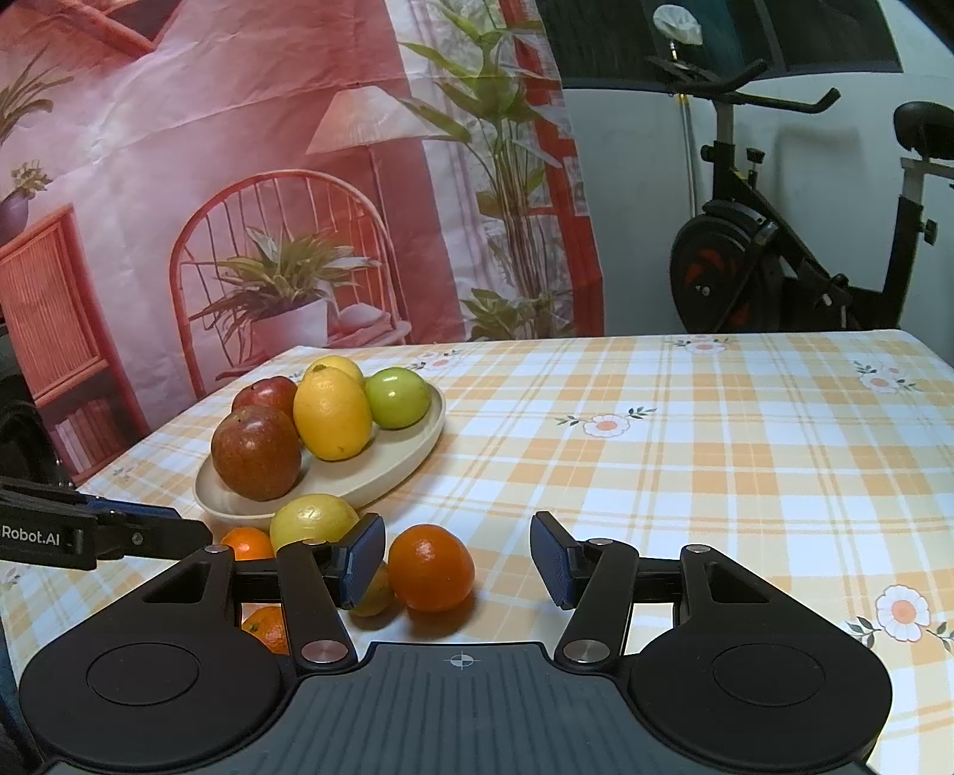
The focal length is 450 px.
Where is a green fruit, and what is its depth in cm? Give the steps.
Pixel: (399, 396)
Endpoints: (390, 368), (408, 426)
Size in the image = sqrt((408 - 390)**2 + (426 - 368)**2) = 61 px
True size ~ 4.5 cm
Depth = focal length * true size / size in the image = 450 * 4.5 / 61 = 33.2 cm
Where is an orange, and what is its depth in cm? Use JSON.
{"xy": [429, 563], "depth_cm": 16.9}
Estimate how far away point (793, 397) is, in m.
0.250
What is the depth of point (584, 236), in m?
0.955
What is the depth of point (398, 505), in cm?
25.9
